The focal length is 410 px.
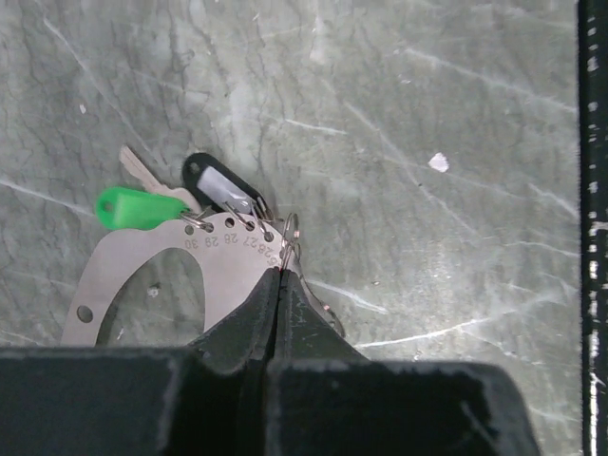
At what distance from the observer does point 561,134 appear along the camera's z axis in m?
0.210

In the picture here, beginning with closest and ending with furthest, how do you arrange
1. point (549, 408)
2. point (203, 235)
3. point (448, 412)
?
point (448, 412)
point (203, 235)
point (549, 408)

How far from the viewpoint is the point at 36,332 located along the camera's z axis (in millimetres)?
212

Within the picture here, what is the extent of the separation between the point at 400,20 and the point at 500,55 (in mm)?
53

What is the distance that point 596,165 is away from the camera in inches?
8.27

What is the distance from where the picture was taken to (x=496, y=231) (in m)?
0.213

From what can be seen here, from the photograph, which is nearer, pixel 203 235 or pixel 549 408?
pixel 203 235

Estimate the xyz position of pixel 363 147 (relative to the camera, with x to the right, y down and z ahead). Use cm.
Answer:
(3.0, -4.1, 20.8)

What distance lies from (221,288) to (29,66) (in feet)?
0.483

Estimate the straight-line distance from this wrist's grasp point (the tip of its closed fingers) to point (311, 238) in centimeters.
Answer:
6.4

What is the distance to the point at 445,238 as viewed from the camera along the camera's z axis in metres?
0.212

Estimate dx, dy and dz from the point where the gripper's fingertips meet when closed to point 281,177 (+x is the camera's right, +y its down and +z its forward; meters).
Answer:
(-0.004, -0.044, 0.059)

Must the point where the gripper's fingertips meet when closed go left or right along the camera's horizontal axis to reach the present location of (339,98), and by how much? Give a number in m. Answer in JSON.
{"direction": "right", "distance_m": 0.025}

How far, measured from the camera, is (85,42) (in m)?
0.202

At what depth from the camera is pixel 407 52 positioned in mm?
205

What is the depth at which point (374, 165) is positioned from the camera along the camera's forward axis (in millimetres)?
209

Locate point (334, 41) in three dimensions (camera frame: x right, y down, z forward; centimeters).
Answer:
(1.5, -9.3, 20.4)

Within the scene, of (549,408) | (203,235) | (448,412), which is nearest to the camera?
(448,412)

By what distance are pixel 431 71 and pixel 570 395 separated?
187 mm

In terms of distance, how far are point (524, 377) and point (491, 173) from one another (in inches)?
4.35

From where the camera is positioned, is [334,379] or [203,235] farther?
[203,235]

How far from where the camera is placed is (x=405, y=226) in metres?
0.211

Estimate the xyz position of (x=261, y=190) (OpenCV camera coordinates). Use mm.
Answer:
(-21, -19, 209)

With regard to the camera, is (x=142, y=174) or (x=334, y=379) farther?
(x=142, y=174)

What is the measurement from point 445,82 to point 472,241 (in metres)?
0.082

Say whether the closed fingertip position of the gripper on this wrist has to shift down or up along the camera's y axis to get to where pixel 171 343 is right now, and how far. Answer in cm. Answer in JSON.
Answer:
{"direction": "down", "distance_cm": 4.2}
